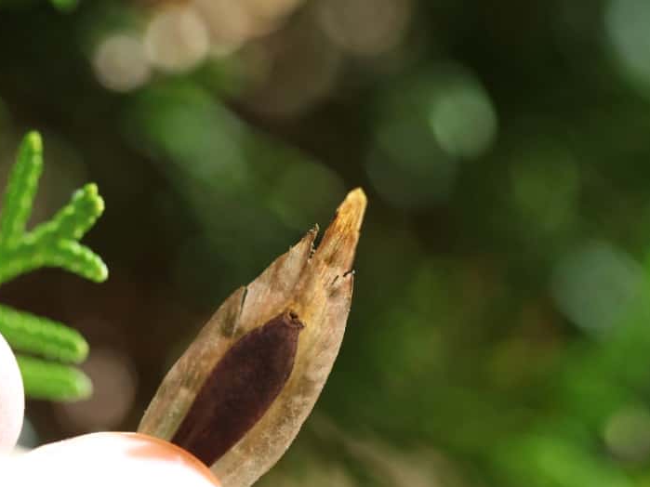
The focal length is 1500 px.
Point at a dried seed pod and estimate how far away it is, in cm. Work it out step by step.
Position in the image: (258, 358)
Edge pixels: (199, 454), (364, 198)
Size in the image = sqrt((364 - 199)^2 + (454 - 198)^2) = 305 px
True size ≈ 1.7 cm
Distance = focal length * true size / size in the image = 1500 * 1.7 / 305 = 8.4 cm
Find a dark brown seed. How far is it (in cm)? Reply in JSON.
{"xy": [241, 388], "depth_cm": 8.5}
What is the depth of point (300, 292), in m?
0.084
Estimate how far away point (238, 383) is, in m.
0.085
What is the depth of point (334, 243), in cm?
8.4
